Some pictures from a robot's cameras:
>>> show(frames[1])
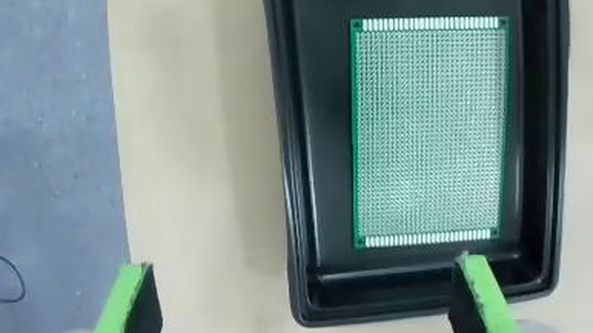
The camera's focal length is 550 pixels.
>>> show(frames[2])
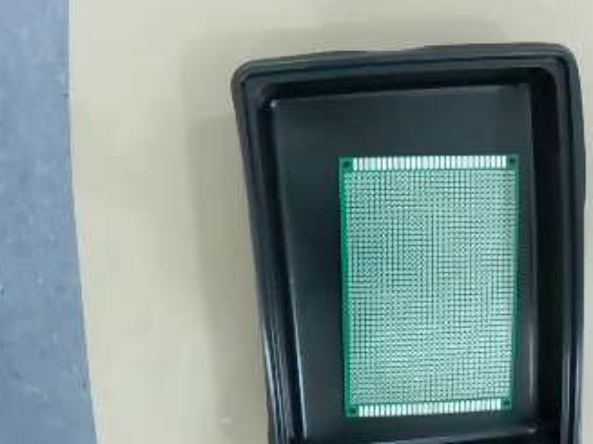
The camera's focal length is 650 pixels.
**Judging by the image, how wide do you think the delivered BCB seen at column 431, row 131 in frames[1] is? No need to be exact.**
8 centimeters

